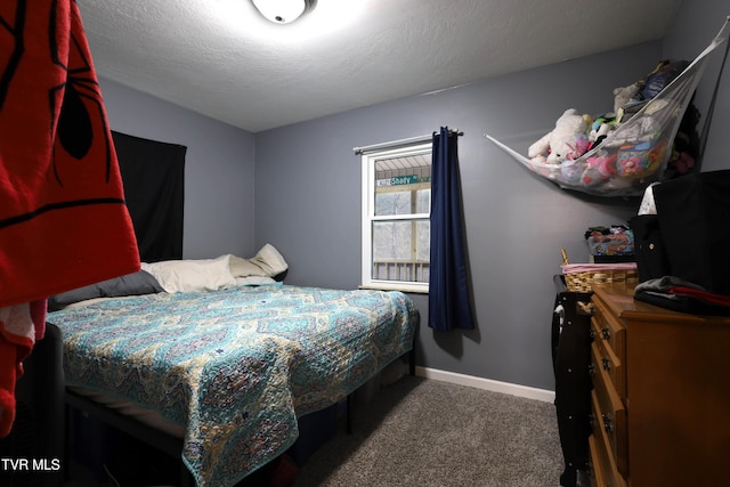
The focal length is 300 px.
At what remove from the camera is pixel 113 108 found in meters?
2.49

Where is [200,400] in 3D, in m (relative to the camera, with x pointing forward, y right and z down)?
(0.97, -0.53, 0.50)

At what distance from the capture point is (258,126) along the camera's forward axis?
3.48 m

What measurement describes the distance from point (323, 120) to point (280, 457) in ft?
9.62

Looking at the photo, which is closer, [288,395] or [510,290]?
[288,395]

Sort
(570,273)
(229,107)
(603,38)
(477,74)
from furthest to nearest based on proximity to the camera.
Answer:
(229,107), (477,74), (603,38), (570,273)

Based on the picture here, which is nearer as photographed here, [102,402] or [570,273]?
[102,402]

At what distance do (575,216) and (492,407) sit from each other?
1465 millimetres

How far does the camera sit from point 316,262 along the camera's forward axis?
3270 mm

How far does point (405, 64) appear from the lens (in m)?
2.25

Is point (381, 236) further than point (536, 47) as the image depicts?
Yes

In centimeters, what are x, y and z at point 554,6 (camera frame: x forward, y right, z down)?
(169, 105, -131)

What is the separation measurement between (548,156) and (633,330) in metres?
1.63

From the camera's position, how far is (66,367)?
1286mm

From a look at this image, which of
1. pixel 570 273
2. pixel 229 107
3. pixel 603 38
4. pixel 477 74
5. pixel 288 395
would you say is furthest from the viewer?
pixel 229 107

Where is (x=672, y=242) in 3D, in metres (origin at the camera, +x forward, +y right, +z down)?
(0.87, 0.88, 0.00)

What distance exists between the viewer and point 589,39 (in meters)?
1.96

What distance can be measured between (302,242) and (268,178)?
90 centimetres

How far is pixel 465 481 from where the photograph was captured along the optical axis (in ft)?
4.77

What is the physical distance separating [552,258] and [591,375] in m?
1.11

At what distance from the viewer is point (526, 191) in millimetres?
2312

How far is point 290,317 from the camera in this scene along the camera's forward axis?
65.2 inches

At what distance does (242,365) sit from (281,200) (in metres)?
2.63
